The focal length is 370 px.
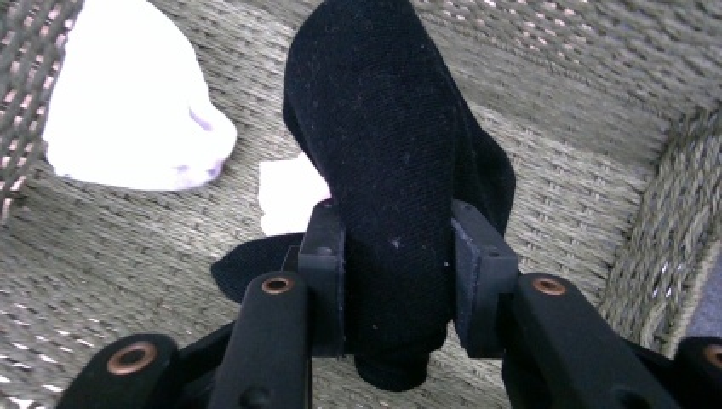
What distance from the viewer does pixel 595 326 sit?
0.199 ft

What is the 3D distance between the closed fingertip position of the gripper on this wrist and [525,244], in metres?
0.167

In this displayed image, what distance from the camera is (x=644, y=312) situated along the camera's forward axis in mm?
201

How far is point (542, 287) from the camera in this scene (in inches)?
2.85

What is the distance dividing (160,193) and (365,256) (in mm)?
208

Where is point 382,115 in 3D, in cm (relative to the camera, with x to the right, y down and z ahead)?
(0.5, -2.0, 8.4)

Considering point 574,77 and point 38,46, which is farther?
point 574,77

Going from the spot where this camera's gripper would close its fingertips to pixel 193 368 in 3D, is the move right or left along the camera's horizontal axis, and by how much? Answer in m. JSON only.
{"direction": "left", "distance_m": 0.038}

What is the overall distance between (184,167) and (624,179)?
0.919 feet

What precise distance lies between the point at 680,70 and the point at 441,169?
224 millimetres

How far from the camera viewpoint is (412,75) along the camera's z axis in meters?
0.085

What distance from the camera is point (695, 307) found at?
7.06 inches

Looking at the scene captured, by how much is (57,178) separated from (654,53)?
38.1cm

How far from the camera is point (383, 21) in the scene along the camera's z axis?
8.6 centimetres

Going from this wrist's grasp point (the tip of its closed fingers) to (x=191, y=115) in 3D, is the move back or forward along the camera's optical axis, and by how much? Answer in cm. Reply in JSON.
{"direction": "forward", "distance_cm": 9.4}

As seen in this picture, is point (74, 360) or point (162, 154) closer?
point (162, 154)

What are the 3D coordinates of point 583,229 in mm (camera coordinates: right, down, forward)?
(148, 17, 245)

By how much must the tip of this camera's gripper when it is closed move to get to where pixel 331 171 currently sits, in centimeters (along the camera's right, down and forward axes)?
(-1.6, -1.5, -2.1)

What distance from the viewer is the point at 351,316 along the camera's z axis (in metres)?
0.089

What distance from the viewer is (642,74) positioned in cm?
22.3

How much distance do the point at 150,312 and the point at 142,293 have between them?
0.014m

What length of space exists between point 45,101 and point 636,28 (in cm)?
35.5

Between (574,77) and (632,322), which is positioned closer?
(632,322)

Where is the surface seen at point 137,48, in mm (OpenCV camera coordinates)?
(-117, -81, 192)

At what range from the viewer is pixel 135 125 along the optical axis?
193mm
